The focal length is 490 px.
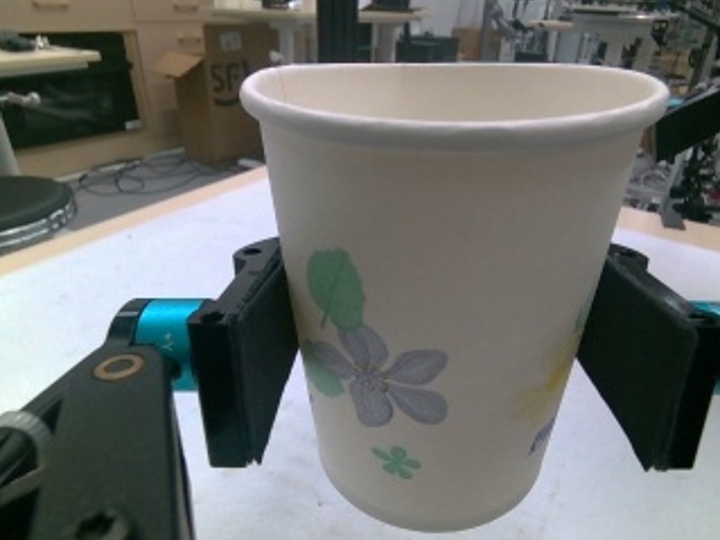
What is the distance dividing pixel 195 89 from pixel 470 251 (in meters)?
2.599

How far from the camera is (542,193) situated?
0.059 meters

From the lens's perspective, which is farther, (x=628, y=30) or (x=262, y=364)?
(x=628, y=30)

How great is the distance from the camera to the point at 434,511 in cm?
9.0

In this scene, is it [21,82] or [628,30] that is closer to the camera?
[628,30]

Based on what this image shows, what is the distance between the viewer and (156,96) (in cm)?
263.9

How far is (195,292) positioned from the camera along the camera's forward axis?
12.88 inches

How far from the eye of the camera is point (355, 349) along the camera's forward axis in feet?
0.251

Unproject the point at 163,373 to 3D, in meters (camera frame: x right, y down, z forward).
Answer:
(-0.026, 0.014, 0.067)

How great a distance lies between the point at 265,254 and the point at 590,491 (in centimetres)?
18.0

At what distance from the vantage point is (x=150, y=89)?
259.6 cm

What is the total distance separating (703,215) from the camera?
152.4 centimetres

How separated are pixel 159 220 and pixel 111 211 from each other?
71.53 inches

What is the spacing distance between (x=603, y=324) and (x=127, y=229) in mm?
401

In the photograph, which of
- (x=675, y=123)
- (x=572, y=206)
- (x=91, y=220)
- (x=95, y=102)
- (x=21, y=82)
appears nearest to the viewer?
(x=572, y=206)

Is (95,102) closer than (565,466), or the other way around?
(565,466)

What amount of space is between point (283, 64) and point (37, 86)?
111.0 cm

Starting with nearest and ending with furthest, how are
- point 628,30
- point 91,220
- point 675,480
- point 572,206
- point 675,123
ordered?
point 572,206 < point 675,480 < point 675,123 < point 628,30 < point 91,220

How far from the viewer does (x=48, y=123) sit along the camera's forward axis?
2.314m

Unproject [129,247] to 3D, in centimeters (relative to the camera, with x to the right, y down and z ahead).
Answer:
(-17.4, -1.7, 38.3)

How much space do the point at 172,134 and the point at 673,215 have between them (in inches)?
107.94

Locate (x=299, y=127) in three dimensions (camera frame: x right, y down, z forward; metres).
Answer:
(-0.007, -0.018, 0.061)

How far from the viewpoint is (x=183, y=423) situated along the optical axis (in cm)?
23.0
